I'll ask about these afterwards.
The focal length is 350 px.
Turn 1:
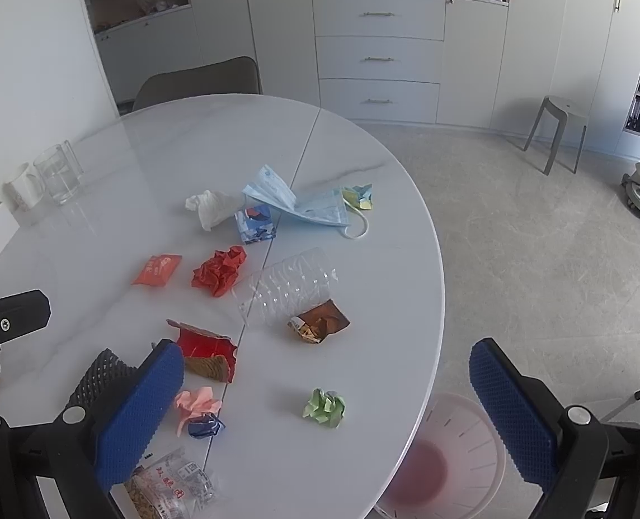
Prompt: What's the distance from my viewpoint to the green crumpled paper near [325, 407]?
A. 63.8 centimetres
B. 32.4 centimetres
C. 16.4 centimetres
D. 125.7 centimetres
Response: B

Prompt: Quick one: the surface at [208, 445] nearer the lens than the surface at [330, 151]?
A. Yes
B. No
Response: A

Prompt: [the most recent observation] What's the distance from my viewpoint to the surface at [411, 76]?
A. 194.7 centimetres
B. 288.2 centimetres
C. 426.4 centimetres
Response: A

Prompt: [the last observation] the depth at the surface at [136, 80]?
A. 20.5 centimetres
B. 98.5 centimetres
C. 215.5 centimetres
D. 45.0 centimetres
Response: C

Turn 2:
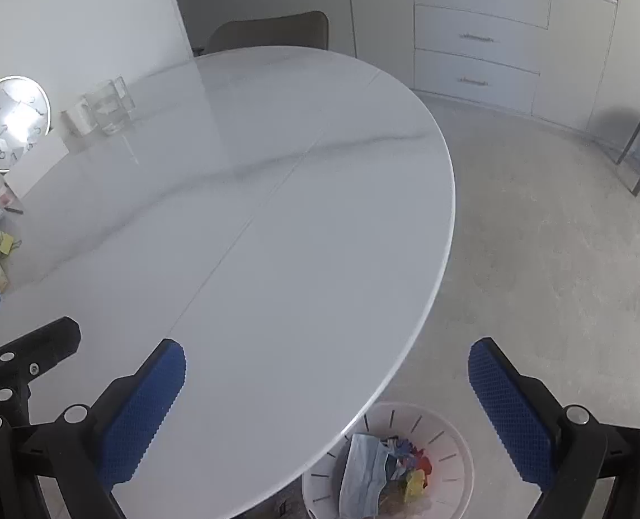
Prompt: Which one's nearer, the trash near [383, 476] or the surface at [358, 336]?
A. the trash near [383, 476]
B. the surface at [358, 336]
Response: B

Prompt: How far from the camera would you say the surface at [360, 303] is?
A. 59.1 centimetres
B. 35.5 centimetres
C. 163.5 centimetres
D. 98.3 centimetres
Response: B

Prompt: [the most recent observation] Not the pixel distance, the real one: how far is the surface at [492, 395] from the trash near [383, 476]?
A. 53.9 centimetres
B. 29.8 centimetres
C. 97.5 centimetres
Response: A

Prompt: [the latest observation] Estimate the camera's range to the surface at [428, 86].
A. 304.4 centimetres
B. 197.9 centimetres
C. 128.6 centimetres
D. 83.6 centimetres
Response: B

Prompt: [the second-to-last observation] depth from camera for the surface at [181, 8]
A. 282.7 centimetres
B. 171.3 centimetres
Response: B

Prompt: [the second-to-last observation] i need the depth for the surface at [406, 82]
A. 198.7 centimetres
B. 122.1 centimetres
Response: A

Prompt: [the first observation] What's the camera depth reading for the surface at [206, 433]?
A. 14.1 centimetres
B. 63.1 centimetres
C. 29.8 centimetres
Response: C

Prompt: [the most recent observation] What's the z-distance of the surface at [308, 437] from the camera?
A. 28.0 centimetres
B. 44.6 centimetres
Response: A

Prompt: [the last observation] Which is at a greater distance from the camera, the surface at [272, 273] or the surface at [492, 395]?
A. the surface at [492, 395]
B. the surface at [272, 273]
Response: B

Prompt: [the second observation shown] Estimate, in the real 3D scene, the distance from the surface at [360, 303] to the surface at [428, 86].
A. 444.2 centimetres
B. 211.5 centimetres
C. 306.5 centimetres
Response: B

